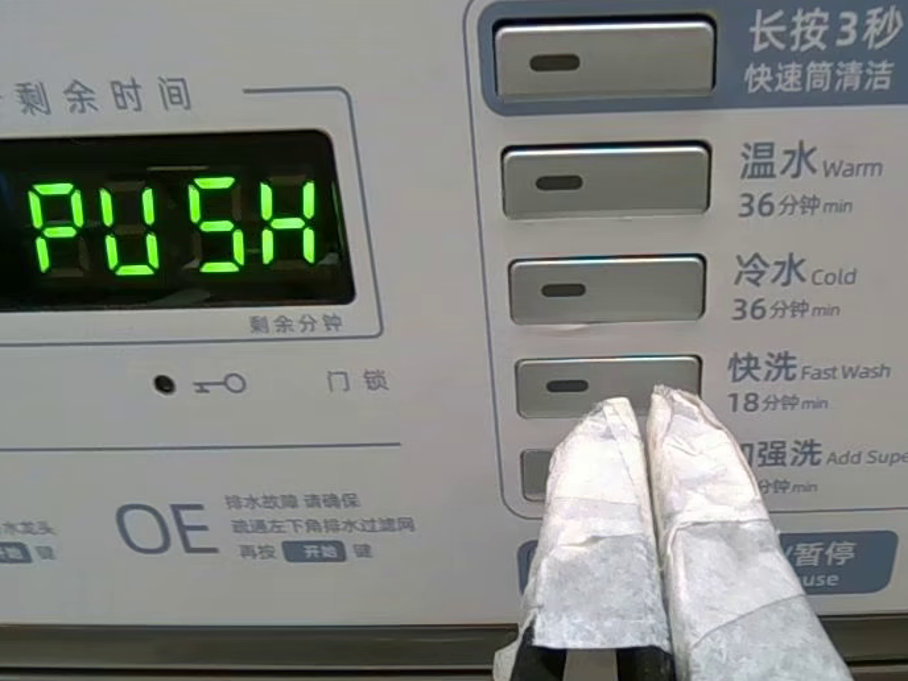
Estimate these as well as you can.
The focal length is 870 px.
- If the robot must push one through a tight opening, which is the safer choice, the lowest grey button at (583, 180) or the display? Return JSON.
- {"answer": "the lowest grey button"}
- If you ran np.flipud on the photo, which side would the display appear on, right or left? Return JSON.
- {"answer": "left"}
- To find the display in a copy of this photo rotated 180 degrees, should you look on the right or left? Return JSON.
- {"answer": "right"}
